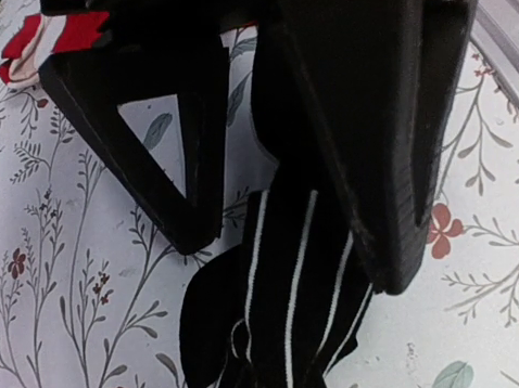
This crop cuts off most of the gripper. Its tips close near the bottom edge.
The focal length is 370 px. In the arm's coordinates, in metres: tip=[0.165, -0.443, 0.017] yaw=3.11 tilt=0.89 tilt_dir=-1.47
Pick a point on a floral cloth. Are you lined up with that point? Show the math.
Floral cloth: pixel (496, 358)
Going straight down, the gripper lands at: (281, 379)
Gap right in the image ≈ 0.067 m
Gap up in the image ≈ 0.000 m
Image right, in the arm's axes = (cos(yaw), sin(yaw)) = (cos(3.11), sin(3.11)) = (-1.000, 0.032)
Image up, in the arm's axes = (-sin(yaw), cos(yaw)) = (-0.032, -1.000)
Move = gap right * image right + gap up * image up = 0.067 * (-1.000, 0.032) + 0.000 * (-0.032, -1.000) = (-0.067, 0.002) m
Goal = tip + move = (0.165, -0.443) + (-0.067, 0.002) = (0.098, -0.441) m
Length of the move = sqrt((-0.067)^2 + 0.002^2) = 0.067 m
Lined up (within 0.02 m)? 0.067 >= 0.02, so no
